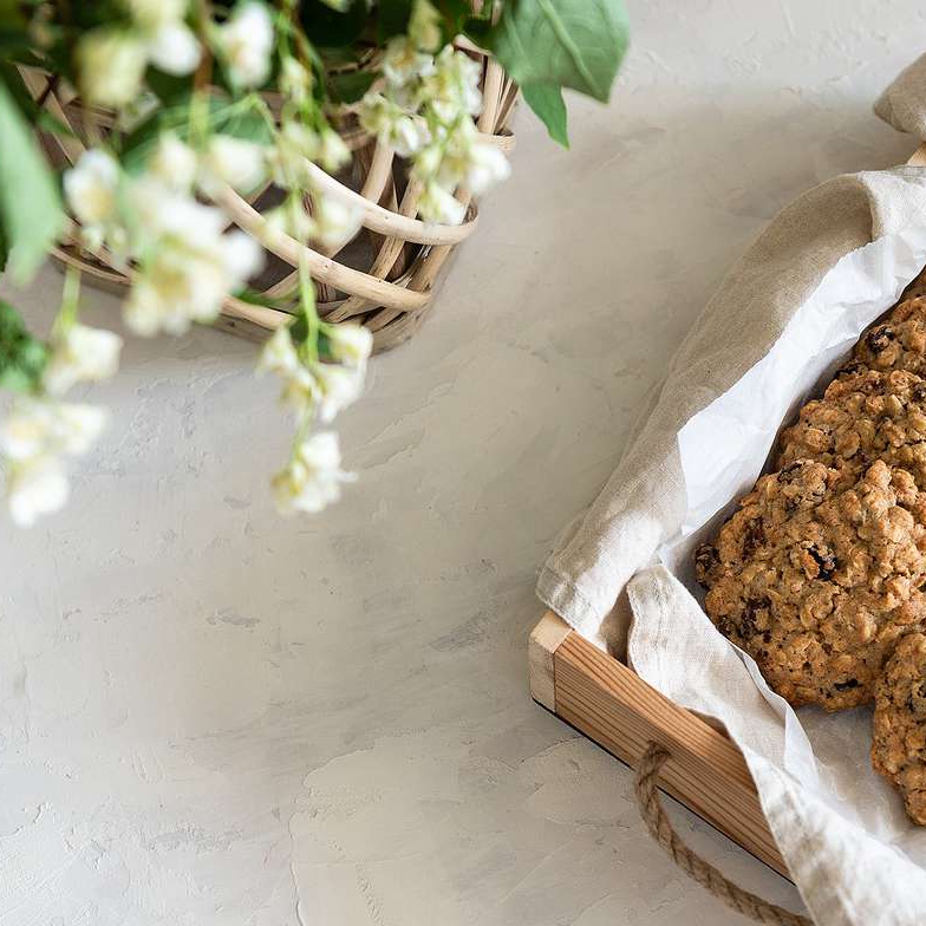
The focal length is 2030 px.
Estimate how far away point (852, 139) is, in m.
0.77
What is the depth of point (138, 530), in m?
0.69
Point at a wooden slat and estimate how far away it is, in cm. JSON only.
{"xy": [649, 723], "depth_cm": 58.9}
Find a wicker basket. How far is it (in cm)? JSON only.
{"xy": [340, 273], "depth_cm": 62.9}
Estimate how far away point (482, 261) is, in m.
0.74
